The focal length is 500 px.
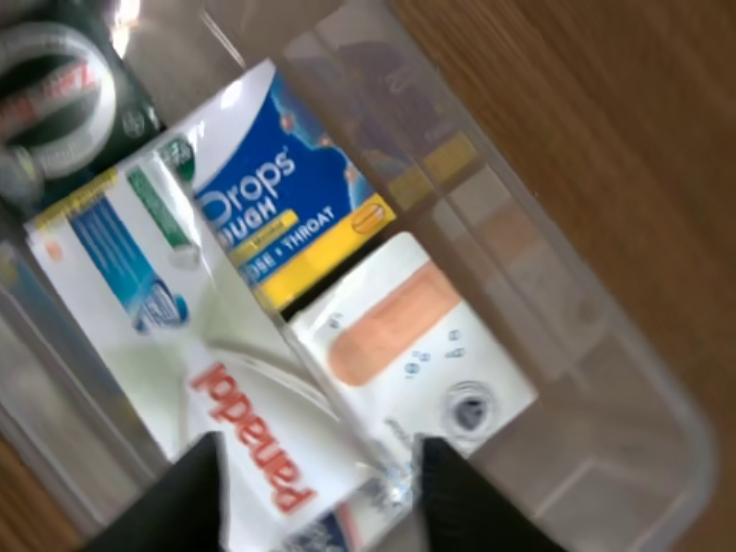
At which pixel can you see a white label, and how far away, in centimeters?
(42, 92), 17.6 centimeters

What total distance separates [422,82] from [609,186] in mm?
106

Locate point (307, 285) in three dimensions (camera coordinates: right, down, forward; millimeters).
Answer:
(-23, 4, 188)

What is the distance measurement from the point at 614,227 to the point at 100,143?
23.3cm

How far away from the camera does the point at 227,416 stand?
0.142 meters

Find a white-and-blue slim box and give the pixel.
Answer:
(118,262)

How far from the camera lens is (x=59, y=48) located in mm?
179

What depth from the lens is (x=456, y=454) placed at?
0.084 metres

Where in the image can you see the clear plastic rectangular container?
(584, 338)

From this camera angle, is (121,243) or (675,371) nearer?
(121,243)

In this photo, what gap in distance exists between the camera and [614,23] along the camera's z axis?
0.862ft

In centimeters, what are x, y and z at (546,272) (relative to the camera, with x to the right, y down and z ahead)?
(8.4, -0.2, 24.2)

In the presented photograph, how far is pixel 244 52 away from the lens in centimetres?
22.3

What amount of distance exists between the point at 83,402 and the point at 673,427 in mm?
269

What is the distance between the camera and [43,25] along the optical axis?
179 millimetres

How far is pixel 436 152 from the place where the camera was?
237 mm

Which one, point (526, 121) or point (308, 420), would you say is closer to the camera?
point (308, 420)

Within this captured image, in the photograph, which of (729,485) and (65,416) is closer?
(65,416)

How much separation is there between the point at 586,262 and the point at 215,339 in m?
0.182

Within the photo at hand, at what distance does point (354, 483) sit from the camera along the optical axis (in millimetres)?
142
